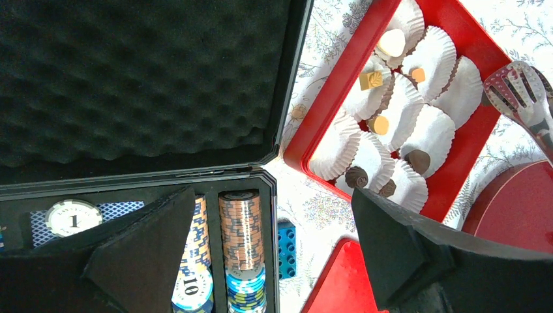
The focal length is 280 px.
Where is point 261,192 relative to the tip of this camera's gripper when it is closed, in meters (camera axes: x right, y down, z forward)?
(-0.014, 0.013, 0.127)

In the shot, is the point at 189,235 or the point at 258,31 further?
the point at 189,235

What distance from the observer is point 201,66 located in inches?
7.88

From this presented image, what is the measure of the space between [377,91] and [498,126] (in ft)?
0.80

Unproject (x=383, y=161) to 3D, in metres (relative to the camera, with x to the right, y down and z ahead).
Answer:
(0.136, 0.002, 0.361)

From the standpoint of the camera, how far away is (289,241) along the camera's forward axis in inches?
12.90

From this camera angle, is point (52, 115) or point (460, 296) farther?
point (52, 115)

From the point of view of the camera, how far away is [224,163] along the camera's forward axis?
0.26m

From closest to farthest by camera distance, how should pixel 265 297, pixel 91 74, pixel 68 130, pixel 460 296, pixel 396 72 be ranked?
pixel 460 296
pixel 91 74
pixel 68 130
pixel 265 297
pixel 396 72

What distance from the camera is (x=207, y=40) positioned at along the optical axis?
0.613 ft

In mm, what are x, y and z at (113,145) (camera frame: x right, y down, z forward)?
(-134, -12, 226)

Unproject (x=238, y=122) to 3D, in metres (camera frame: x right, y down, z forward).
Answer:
(-0.035, -0.032, 0.247)

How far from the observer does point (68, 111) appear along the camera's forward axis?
19.9cm

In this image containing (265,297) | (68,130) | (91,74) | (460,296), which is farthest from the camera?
(265,297)

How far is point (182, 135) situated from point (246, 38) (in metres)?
0.10

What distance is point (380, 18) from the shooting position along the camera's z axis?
11.46 inches

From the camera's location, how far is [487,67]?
0.37 metres

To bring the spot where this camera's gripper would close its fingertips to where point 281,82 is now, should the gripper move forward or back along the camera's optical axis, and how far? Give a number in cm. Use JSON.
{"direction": "forward", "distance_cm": 6.8}

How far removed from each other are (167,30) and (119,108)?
0.235 feet

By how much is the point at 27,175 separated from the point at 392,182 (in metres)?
0.37

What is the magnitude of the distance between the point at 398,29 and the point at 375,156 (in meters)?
0.15

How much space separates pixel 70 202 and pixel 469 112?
1.537ft

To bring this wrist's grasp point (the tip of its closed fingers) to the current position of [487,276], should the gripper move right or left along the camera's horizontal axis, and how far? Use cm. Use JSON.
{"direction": "right", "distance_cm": 4.5}

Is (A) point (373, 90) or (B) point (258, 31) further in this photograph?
(A) point (373, 90)

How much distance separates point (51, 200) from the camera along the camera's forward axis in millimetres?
222

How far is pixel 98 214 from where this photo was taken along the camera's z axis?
0.23m

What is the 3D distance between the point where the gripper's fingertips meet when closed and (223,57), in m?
0.11
